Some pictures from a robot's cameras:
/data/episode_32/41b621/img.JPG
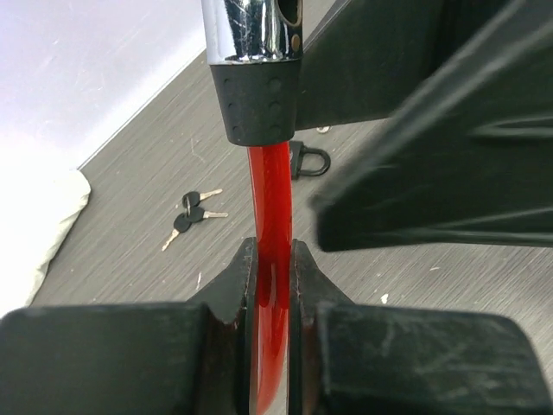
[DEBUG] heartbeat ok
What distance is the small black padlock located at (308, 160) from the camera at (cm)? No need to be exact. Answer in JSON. {"answer_cm": 47}
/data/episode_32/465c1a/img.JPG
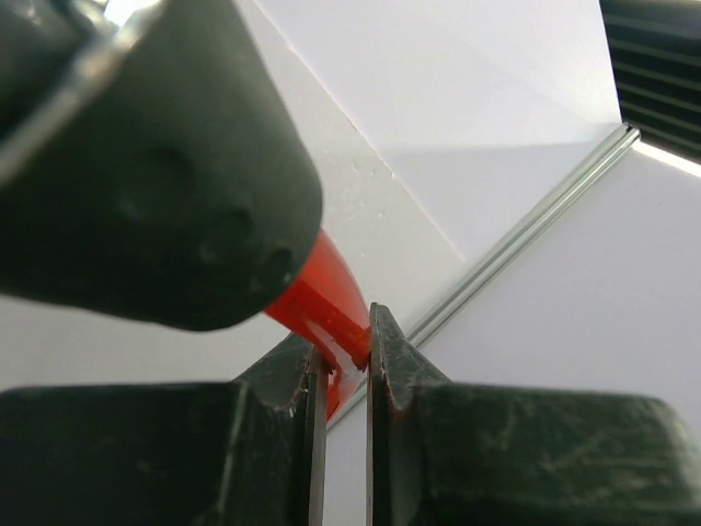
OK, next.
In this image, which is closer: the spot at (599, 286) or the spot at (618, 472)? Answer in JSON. {"answer": "spot at (618, 472)"}
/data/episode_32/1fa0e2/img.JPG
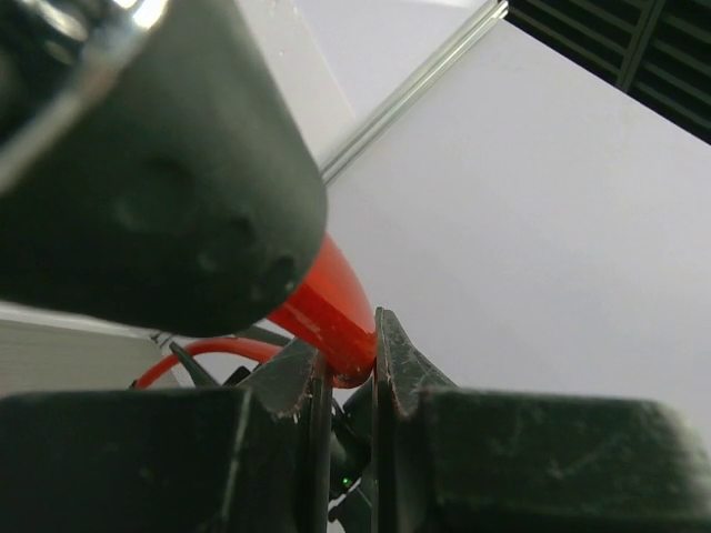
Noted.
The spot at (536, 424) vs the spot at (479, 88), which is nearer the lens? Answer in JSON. {"answer": "spot at (536, 424)"}
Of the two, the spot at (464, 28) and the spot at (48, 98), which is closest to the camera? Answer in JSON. {"answer": "spot at (48, 98)"}
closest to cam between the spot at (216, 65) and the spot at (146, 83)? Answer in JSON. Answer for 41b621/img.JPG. {"answer": "spot at (216, 65)"}
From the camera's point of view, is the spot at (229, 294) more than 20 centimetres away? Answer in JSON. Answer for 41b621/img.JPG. {"answer": false}
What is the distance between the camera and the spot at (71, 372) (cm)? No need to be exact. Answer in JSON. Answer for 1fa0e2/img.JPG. {"answer_cm": 61}
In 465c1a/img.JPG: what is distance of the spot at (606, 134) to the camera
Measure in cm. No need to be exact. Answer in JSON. {"answer_cm": 74}
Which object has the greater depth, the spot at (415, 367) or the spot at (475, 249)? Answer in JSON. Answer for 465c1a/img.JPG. {"answer": "spot at (475, 249)"}
